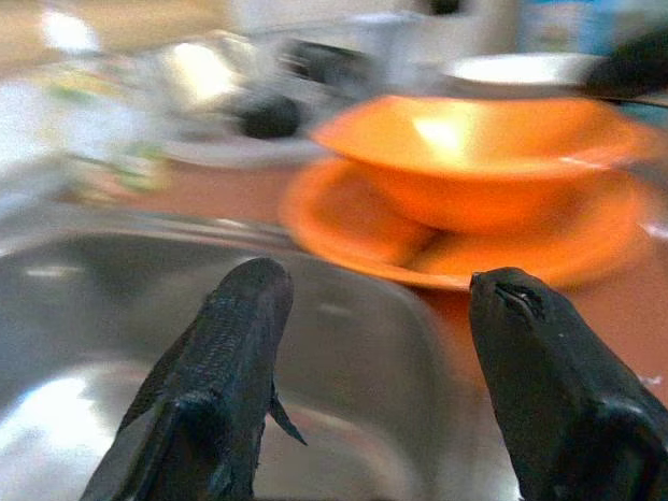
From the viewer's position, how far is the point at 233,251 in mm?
305

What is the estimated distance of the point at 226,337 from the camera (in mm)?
69

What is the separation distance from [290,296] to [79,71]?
36.5cm

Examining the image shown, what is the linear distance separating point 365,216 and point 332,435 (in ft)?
0.504

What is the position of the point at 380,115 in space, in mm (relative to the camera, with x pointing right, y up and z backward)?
(36, 104, -335)

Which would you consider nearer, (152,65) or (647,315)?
(647,315)

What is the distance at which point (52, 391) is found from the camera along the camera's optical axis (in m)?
0.381

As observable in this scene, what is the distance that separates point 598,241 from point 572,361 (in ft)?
0.653

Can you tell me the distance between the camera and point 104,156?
15.33 inches

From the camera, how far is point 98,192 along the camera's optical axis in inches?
15.81

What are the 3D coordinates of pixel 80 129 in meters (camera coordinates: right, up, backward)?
(-0.219, 0.104, -0.374)

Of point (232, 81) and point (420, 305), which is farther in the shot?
point (232, 81)

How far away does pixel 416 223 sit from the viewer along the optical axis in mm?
275

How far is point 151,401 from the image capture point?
61 mm

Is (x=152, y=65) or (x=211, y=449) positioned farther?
(x=152, y=65)

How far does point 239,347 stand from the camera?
0.218ft

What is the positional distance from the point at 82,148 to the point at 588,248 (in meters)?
0.398

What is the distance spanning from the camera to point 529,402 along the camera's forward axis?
0.235 ft

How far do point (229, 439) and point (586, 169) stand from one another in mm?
198

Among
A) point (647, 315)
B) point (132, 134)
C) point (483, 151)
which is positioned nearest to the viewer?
point (647, 315)

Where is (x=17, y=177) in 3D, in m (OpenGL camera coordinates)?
(-0.310, 0.071, -0.425)

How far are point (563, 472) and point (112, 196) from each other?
42.8 centimetres

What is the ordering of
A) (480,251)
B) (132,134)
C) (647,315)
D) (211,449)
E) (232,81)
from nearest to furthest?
(211,449) < (647,315) < (480,251) < (132,134) < (232,81)
